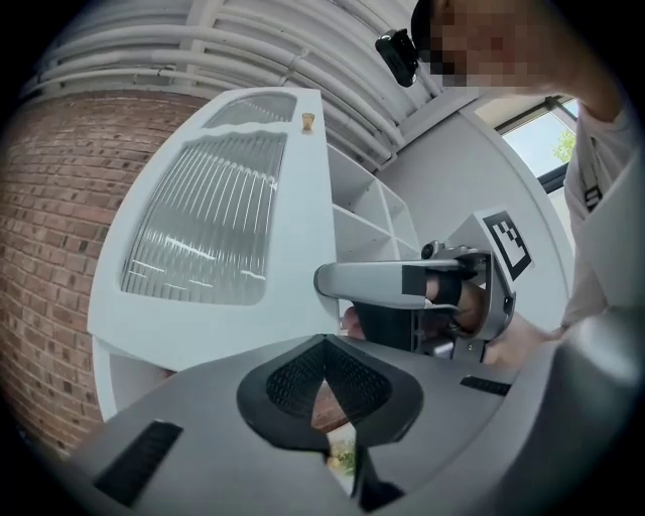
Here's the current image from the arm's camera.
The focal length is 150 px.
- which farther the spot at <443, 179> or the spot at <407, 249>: The spot at <443, 179>
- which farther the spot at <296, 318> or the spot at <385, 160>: The spot at <385, 160>
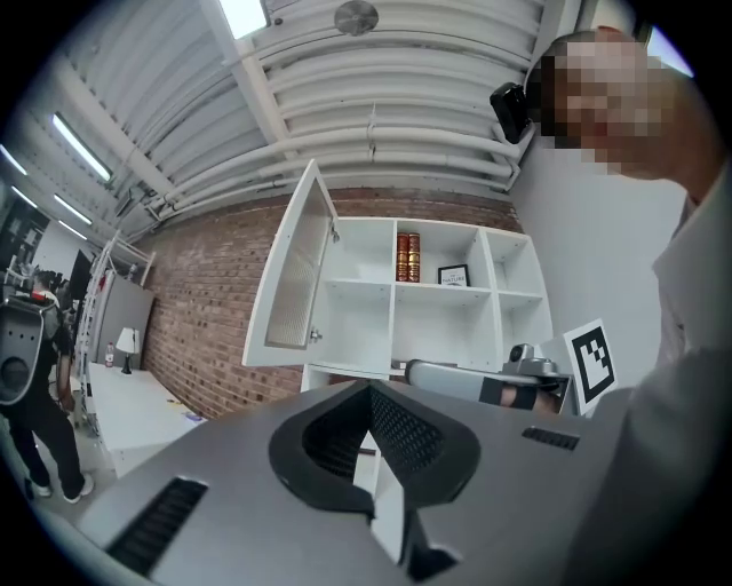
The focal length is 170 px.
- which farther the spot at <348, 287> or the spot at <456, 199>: The spot at <456, 199>
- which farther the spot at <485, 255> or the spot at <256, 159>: The spot at <256, 159>
